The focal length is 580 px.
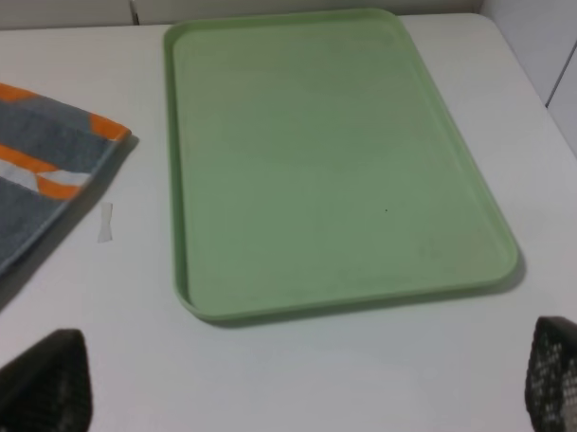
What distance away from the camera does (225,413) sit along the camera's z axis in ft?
1.198

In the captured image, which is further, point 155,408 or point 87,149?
point 87,149

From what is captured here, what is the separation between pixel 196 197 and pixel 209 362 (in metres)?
0.142

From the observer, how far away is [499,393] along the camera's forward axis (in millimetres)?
376

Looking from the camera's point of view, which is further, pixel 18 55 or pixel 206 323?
pixel 18 55

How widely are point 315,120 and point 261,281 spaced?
0.584 feet

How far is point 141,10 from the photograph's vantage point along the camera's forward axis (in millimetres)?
596

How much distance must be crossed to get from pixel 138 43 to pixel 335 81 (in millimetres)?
208

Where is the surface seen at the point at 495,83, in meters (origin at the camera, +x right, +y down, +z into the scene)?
(0.202, -0.129, 0.568)

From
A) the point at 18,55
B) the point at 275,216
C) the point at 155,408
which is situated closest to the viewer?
the point at 155,408

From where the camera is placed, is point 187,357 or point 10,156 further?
point 10,156

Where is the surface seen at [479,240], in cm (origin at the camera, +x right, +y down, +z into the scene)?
(14.8, 1.9, 44.8)

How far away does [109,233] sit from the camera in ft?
1.475

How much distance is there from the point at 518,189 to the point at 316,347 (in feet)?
0.735

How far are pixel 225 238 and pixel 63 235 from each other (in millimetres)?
124

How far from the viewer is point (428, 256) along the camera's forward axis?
438mm

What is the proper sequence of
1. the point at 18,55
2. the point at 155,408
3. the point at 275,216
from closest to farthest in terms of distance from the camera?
the point at 155,408
the point at 275,216
the point at 18,55

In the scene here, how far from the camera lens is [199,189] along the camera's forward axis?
475 mm

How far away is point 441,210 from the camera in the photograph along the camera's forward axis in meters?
0.465

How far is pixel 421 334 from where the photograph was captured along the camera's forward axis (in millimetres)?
401

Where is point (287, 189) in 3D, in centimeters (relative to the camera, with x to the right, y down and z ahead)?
(-0.1, -2.2, 47.6)

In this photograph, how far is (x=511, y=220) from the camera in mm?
463

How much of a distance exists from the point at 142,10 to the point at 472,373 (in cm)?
46.6
